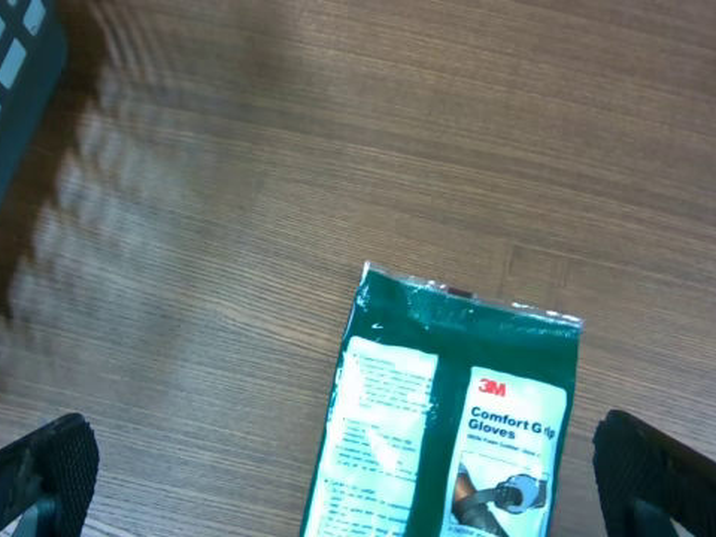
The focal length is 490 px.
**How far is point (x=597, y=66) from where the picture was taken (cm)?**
34.6 centimetres

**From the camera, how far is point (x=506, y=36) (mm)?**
348 millimetres

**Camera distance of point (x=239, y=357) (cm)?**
28.3 centimetres

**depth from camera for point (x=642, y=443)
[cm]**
8.1 centimetres

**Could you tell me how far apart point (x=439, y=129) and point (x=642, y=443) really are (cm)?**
27.5 centimetres

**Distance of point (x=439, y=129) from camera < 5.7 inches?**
no

